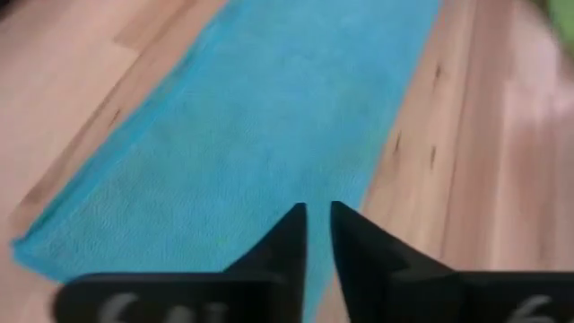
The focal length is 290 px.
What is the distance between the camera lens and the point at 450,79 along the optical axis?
235 millimetres

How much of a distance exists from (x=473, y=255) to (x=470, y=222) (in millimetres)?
21

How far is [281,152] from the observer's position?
7.30 inches

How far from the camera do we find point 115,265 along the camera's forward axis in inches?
5.77

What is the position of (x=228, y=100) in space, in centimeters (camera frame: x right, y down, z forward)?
(-4.1, -4.3, 19.4)

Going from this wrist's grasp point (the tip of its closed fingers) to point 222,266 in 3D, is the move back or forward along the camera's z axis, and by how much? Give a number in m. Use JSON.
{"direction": "forward", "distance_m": 0.045}

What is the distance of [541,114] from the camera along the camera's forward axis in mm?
237

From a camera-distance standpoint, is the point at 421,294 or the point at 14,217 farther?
the point at 14,217

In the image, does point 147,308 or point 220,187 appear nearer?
point 147,308

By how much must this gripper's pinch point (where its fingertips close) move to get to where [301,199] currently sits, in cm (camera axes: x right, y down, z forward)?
(-0.3, 0.2, 6.6)

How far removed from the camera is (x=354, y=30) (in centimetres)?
23.8

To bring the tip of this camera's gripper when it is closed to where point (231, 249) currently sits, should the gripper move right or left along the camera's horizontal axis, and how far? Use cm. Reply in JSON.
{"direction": "left", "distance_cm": 4.2}

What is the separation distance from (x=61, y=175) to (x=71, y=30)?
0.348ft

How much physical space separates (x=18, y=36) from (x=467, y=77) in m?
0.327

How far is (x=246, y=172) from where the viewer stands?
176 millimetres

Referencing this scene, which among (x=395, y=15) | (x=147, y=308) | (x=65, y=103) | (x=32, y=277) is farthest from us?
(x=395, y=15)

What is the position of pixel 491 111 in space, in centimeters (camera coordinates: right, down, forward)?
(16.1, -4.2, 22.9)

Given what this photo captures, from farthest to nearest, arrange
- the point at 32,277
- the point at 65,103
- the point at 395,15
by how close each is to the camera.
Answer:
the point at 395,15, the point at 65,103, the point at 32,277

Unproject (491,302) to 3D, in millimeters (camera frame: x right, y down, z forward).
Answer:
(25, 17, 35)

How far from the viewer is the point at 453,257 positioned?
17.8cm

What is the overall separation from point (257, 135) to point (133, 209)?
84 mm

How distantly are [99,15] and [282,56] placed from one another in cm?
13.3

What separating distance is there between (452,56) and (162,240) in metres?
0.262

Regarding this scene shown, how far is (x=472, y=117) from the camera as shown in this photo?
0.223 m

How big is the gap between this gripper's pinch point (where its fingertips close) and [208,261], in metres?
0.077

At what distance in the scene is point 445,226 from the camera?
185mm
